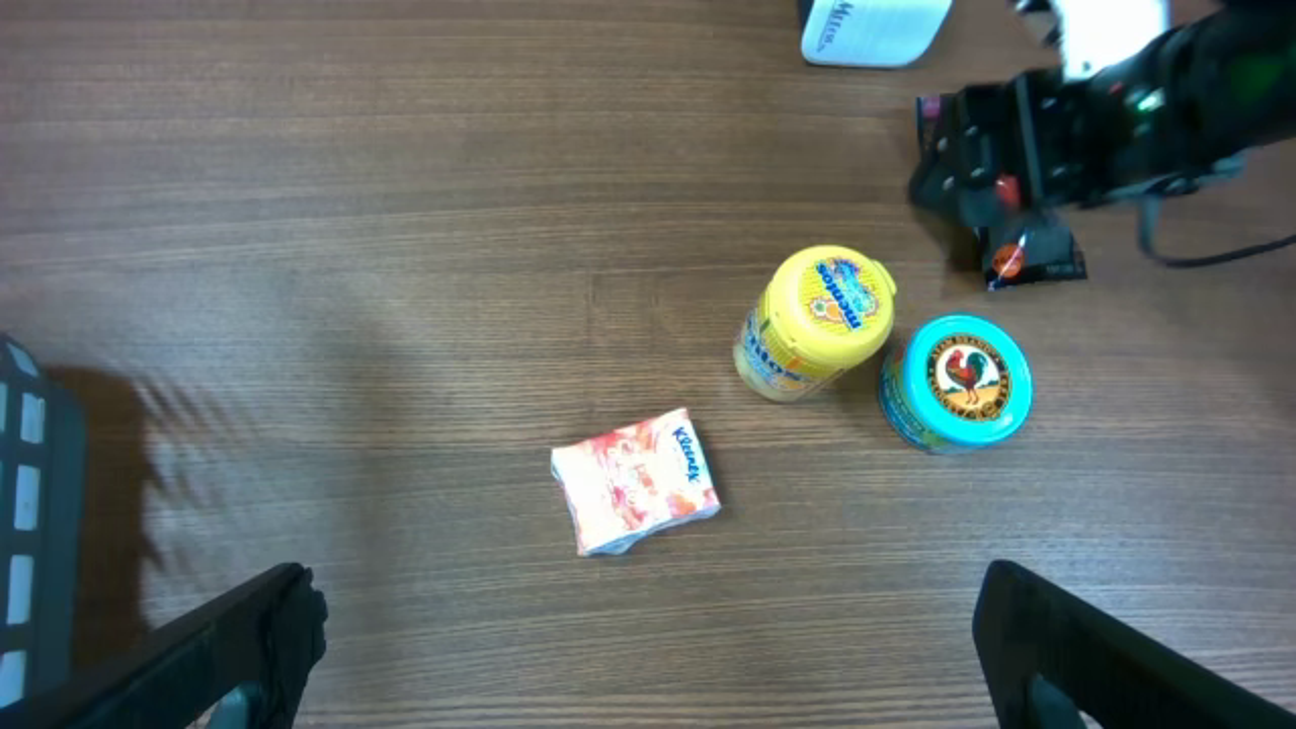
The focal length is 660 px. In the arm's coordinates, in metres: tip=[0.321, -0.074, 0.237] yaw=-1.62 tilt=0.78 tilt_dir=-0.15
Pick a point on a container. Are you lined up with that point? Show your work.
Container: at (817, 325)
Spot straight below the gripper: (594, 586)
Error right in the picture ≈ 0.090 m
Error up in the picture ≈ 0.109 m
Picture right, in the arm's axes = (cos(yaw), sin(yaw)) = (cos(-1.62), sin(-1.62)) = (-0.049, -0.999)
Picture up, in the arm's axes = (-sin(yaw), cos(yaw)) = (0.999, -0.049)
Move = error right * picture right + error up * picture up = 0.090 * (-0.049, -0.999) + 0.109 * (0.999, -0.049) = (0.104, -0.095) m
Target = tip + move = (0.321, -0.074) + (0.104, -0.095) = (0.425, -0.169) m
Length of the move = sqrt(0.104^2 + (-0.095)^2) = 0.141 m
Lined up (within 0.02 m)? 0.141 >= 0.02, so no
